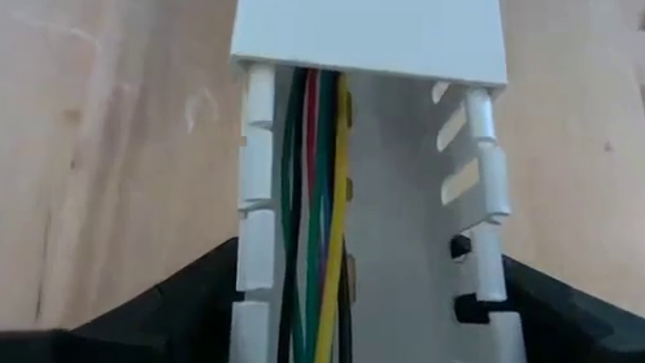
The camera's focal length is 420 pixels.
Where along the depth axis is pixel (110,327), counting from the camera (cm)? Tell me briefly.
Pixel (110,327) appears at a camera distance of 6.0 centimeters.
How far into the scene is pixel (480,226), counting from the camera (cm)? Tell me briefly.
Looking through the camera, pixel (480,226) is about 8.4 centimeters away.
What's the depth of pixel (486,64) in this frame (cm)? Use a full sentence.
The distance between the camera and pixel (486,64) comes out to 8.4 centimeters.
i need the depth for pixel (610,163)
[cm] Tell me briefly.
The distance from the camera to pixel (610,163) is 14.7 centimeters.
I want to know how far pixel (173,57) is from the camera. [cm] Tell me briefly.
The range from the camera to pixel (173,57) is 13.7 centimeters.
